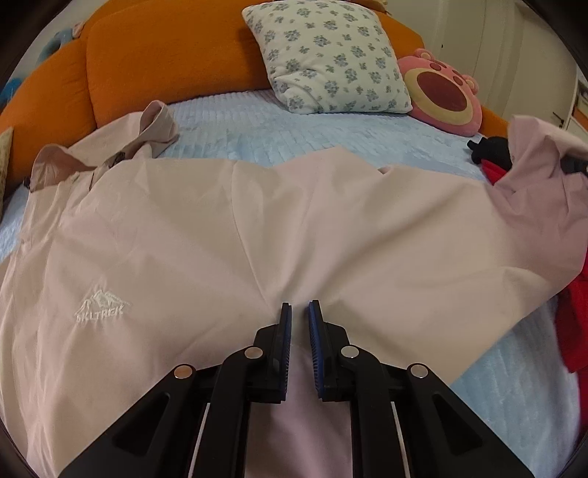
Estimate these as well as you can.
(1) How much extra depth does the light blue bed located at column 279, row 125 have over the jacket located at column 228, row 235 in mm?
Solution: 233
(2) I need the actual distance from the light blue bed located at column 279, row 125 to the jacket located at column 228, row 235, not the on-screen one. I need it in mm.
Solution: 328
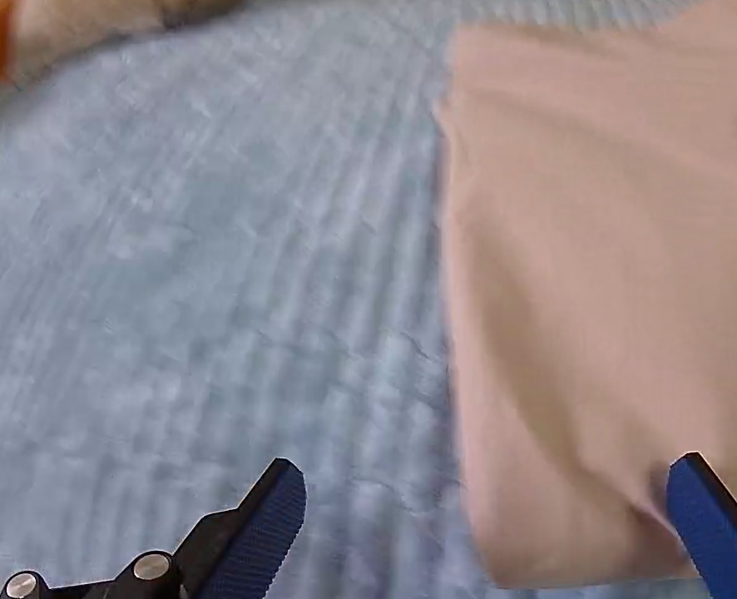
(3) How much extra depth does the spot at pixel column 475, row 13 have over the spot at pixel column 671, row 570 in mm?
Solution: 289
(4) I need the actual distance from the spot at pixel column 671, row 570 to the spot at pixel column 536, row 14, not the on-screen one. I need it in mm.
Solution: 429
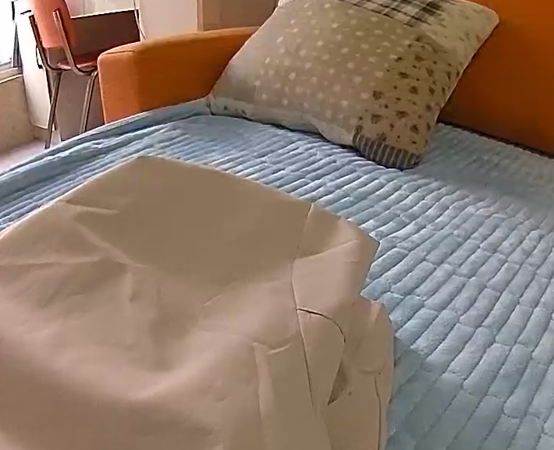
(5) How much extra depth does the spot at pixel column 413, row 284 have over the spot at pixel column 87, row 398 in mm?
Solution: 233
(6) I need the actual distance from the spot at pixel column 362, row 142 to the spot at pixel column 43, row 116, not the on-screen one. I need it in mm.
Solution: 1989
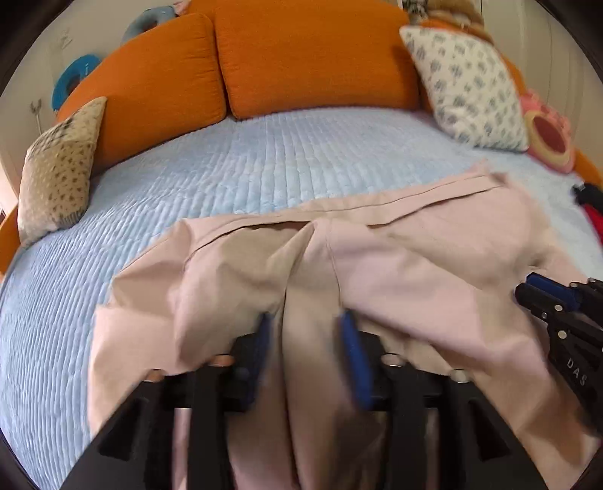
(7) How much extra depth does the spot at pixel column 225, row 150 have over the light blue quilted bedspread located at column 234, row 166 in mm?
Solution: 62
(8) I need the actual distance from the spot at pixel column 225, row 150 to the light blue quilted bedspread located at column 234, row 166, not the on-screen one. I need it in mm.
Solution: 103
